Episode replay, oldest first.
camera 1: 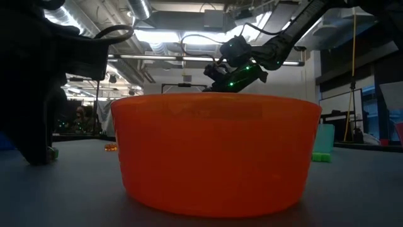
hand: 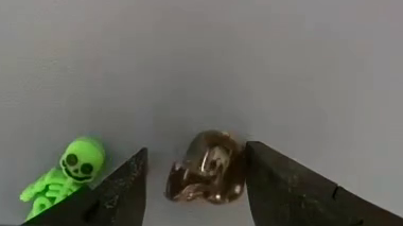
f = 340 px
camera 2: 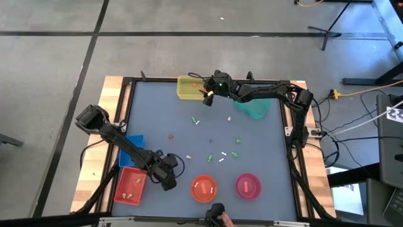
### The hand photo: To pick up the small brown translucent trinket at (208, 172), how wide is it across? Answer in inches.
0.8

